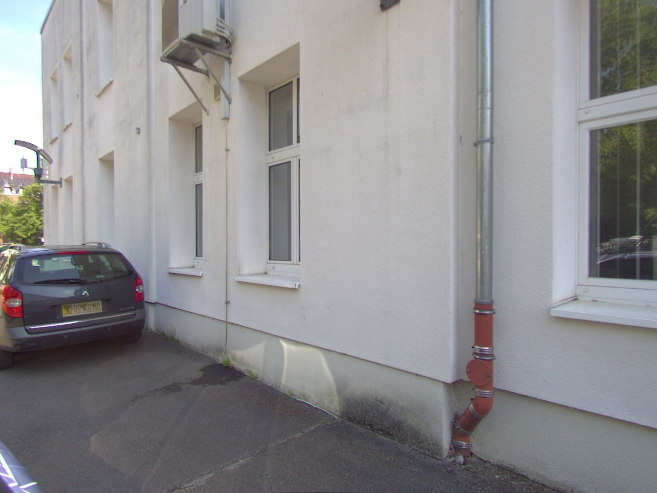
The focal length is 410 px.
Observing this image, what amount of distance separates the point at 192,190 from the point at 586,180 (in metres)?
5.36

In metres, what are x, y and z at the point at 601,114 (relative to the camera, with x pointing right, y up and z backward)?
(1.69, 0.80, -2.58)

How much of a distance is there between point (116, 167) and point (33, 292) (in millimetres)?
4208

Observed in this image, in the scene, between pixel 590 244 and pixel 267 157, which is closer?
pixel 590 244

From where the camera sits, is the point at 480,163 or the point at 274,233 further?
the point at 274,233

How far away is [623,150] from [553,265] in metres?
1.01

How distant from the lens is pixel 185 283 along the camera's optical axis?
18.7ft

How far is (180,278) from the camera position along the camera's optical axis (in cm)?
581

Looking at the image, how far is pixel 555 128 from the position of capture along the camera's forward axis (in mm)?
2389

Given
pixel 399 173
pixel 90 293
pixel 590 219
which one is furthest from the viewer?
pixel 90 293

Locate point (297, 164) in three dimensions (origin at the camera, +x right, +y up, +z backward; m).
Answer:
(-0.35, 0.88, -4.50)

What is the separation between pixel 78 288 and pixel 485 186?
4.53 m

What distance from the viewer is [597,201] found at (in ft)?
8.47

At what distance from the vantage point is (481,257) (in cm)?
277

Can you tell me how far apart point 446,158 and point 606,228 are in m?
1.10

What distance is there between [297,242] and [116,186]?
209 inches

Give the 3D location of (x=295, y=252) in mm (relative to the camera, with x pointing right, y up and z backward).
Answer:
(-374, -69, -4534)

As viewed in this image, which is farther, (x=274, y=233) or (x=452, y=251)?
(x=274, y=233)

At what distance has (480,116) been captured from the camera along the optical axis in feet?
8.98

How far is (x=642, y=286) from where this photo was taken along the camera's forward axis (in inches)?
96.1

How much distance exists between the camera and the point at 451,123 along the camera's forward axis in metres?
2.73

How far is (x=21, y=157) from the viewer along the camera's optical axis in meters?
13.2

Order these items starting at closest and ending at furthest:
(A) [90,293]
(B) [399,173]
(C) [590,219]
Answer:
(C) [590,219] < (B) [399,173] < (A) [90,293]
